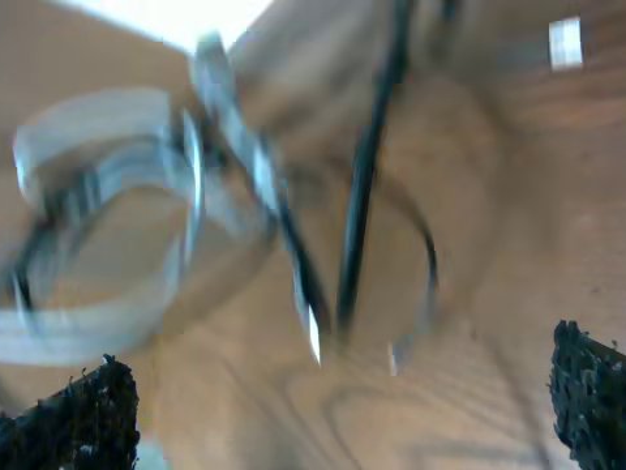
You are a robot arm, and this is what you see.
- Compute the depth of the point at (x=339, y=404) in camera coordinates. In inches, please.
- About 14.5 in
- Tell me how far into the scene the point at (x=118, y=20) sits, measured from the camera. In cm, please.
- About 82.6 cm
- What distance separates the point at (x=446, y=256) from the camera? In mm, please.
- About 295 mm
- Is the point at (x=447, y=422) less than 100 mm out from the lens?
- No
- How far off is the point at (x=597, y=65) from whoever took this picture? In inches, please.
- About 9.0 in
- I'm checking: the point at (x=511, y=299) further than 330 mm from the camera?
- No
